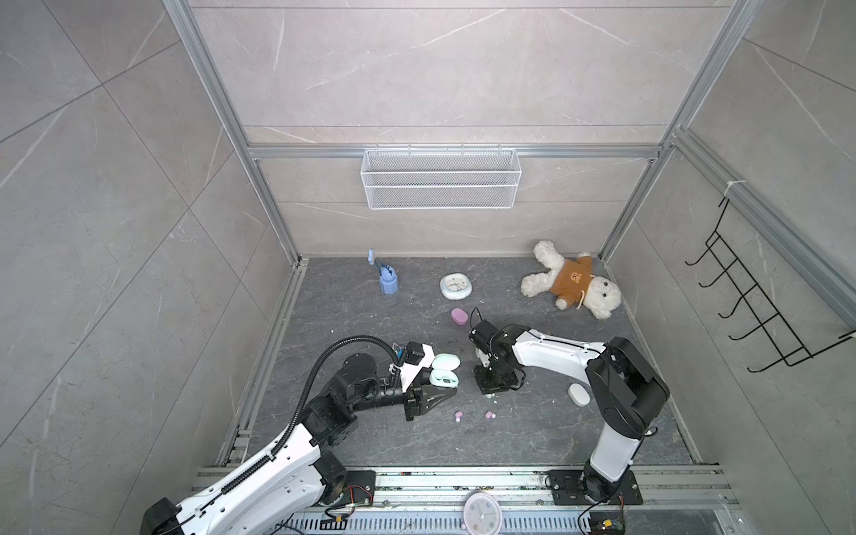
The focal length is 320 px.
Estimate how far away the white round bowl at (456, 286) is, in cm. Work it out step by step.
Edge pixels: (439, 286), (472, 286)
Physical size ~ 11.1 cm
Apparent size = 472 - 439 = 33 px
Distance = focal length * physical size / apparent size = 320 * 11.1 / 33 = 107.6 cm
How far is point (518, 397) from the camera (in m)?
0.896
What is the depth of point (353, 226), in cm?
114.1
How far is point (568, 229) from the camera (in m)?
1.185
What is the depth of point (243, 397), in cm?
94.0
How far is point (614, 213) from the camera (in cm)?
113.2
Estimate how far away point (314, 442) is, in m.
0.511
